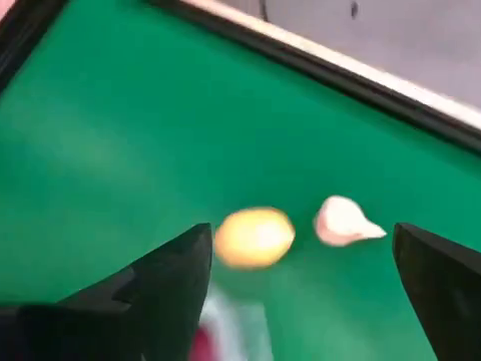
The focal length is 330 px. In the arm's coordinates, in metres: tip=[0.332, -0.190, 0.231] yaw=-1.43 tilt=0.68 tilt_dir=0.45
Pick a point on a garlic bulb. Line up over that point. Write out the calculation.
Garlic bulb: pixel (344, 226)
Spot straight below the gripper: (343, 263)
Gap right in the image ≈ 0.004 m
Gap up in the image ≈ 0.032 m
Image right, in the arm's axes = (cos(yaw), sin(yaw)) = (cos(-1.43), sin(-1.43)) = (0.140, -0.990)
Image up, in the arm's axes = (-sin(yaw), cos(yaw)) = (0.990, 0.140)
Move = gap right × image right + gap up × image up = 0.004 × (0.140, -0.990) + 0.032 × (0.990, 0.140) = (0.032, 0.001) m
Goal = tip + move = (0.332, -0.190) + (0.032, 0.001) = (0.364, -0.189) m
Length of the move = √(0.032² + 0.001²) = 0.032 m
Lined up already (within 0.02 m)? 0.032 ≥ 0.02, so no
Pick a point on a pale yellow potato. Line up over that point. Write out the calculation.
Pale yellow potato: pixel (255, 234)
Spot straight below the gripper: (343, 263)
Gap right in the image ≈ -0.075 m
Gap up in the image ≈ 0.025 m
Image right, in the arm's axes = (cos(yaw), sin(yaw)) = (cos(-1.43), sin(-1.43)) = (0.140, -0.990)
Image up, in the arm's axes = (-sin(yaw), cos(yaw)) = (0.990, 0.140)
Move = gap right × image right + gap up × image up = -0.075 × (0.140, -0.990) + 0.025 × (0.990, 0.140) = (0.014, 0.078) m
Goal = tip + move = (0.332, -0.190) + (0.014, 0.078) = (0.346, -0.112) m
Length of the move = √(0.014² + 0.078²) = 0.079 m
Lined up already (within 0.02 m)? 0.079 ≥ 0.02, so no
